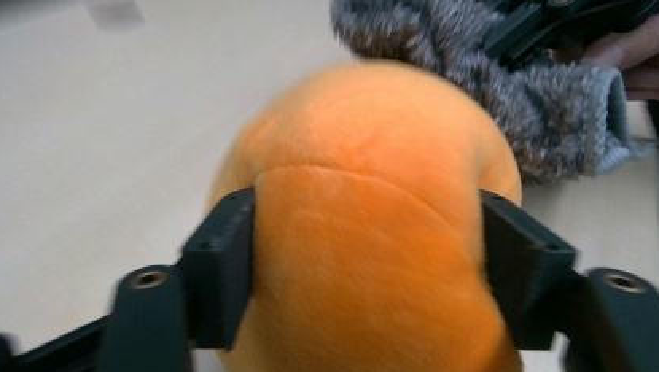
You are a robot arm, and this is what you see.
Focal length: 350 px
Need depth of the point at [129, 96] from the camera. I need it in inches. Looks like 10.8 inches.
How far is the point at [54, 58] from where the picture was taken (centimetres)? It's roughly 30.6 centimetres from the lens.
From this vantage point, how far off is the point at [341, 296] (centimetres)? Estimated at 7.3 centimetres.
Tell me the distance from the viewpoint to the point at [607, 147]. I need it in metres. I'd say 0.131 metres.
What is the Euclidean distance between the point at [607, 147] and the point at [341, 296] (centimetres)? 12.5 centimetres or so.
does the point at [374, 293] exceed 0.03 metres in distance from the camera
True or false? True.
